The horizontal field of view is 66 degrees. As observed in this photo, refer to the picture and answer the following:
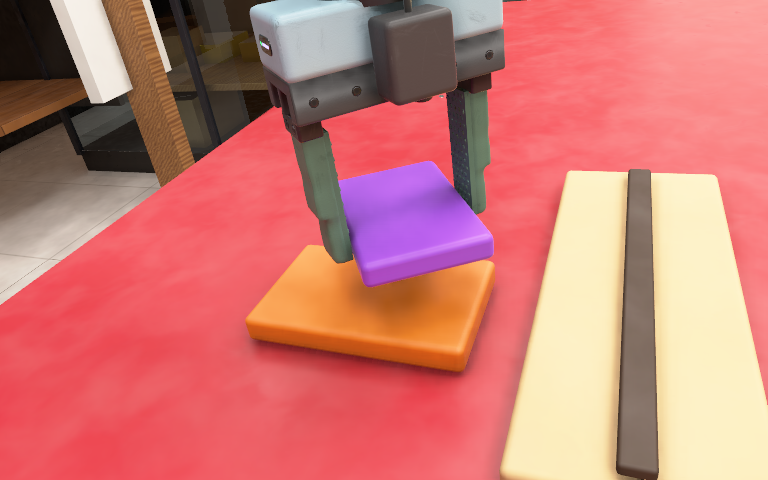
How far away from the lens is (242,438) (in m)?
0.308

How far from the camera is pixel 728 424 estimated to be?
0.259 meters

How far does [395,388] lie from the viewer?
32.4 centimetres

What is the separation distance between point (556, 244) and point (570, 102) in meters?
0.317

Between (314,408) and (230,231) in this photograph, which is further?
(230,231)

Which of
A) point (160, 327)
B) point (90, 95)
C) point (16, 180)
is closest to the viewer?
point (160, 327)

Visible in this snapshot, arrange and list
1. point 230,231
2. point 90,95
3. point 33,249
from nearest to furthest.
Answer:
point 230,231 < point 90,95 < point 33,249

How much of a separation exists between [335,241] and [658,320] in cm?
18.0

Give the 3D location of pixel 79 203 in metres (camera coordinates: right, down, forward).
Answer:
(-1.401, -0.168, 2.724)

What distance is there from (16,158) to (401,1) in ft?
12.477

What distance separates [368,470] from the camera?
0.923 feet

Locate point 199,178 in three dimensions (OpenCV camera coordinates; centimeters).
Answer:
(-19.1, -6.4, 61.3)

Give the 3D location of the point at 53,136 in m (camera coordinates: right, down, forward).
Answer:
(-2.046, -0.641, 3.666)

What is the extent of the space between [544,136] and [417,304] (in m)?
0.305

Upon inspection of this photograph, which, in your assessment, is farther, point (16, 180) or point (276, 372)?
point (16, 180)

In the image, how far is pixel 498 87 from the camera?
28.84 inches

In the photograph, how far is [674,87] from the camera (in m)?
0.653

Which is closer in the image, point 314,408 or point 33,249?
point 314,408

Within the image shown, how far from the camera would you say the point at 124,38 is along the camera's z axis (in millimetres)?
2053

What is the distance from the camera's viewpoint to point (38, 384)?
367 mm

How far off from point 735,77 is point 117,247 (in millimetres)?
661

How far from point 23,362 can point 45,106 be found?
236.7 centimetres

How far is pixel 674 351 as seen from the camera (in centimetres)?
30.0
